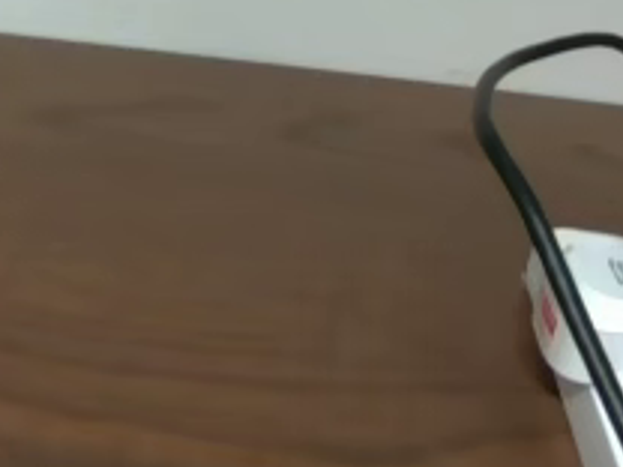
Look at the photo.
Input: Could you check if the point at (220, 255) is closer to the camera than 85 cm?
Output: yes
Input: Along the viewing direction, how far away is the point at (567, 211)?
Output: 0.496 m
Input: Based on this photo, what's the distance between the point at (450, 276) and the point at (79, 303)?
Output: 0.161 m
